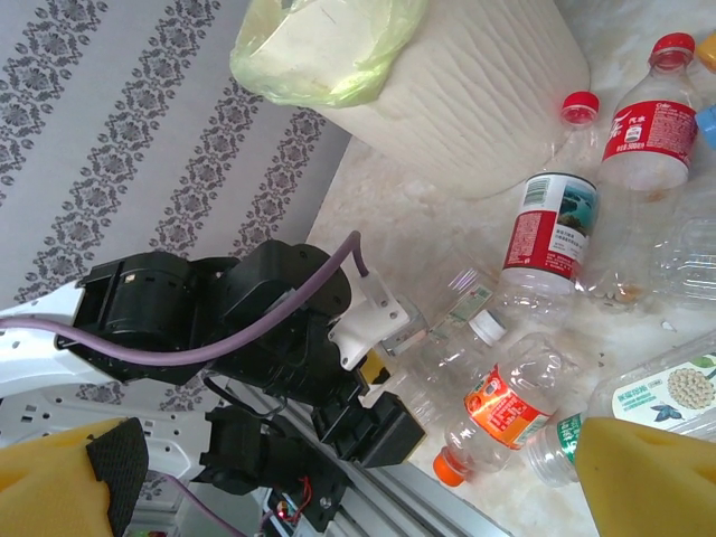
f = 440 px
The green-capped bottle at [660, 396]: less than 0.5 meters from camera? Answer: Yes.
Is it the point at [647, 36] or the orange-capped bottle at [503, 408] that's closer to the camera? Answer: orange-capped bottle at [503, 408]
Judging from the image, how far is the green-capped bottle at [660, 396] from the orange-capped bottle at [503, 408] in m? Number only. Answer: 0.111
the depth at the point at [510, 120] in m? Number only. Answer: 0.423
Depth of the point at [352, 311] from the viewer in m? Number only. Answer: 0.357
